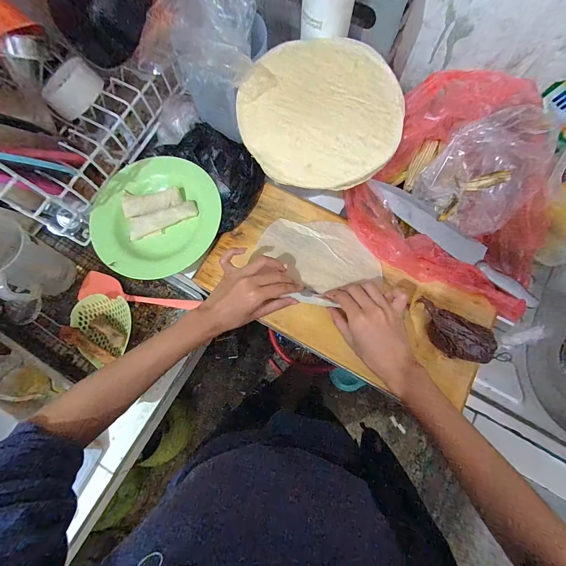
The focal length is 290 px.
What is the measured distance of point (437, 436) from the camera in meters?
0.308

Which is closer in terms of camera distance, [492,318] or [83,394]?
[83,394]

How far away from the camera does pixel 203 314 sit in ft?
1.213

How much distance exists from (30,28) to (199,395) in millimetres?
1128

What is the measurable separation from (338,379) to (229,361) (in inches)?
18.39

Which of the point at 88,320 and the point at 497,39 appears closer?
the point at 497,39

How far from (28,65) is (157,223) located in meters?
0.278

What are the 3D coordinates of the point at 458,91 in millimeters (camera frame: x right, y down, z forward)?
(210, -230, 350)

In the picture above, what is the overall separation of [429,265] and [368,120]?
0.209 m

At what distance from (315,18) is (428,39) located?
0.632ft

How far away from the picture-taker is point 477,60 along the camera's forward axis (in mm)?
426

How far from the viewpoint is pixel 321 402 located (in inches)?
48.69

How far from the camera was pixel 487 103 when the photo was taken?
34.5cm

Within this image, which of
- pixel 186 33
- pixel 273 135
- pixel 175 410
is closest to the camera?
pixel 273 135

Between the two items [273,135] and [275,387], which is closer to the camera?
[273,135]

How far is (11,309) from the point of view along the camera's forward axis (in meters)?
0.668

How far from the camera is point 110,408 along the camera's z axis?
1.011 ft

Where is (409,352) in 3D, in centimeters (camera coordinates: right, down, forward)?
(14.7, 8.0, 33.9)

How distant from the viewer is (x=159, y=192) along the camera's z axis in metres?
0.446

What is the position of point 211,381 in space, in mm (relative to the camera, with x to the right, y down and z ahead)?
(-298, 407, 1208)

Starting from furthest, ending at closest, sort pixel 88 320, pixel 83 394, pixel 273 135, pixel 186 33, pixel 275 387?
pixel 275 387 > pixel 88 320 > pixel 186 33 > pixel 273 135 > pixel 83 394

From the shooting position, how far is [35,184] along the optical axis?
37.2cm

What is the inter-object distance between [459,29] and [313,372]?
113.6 centimetres
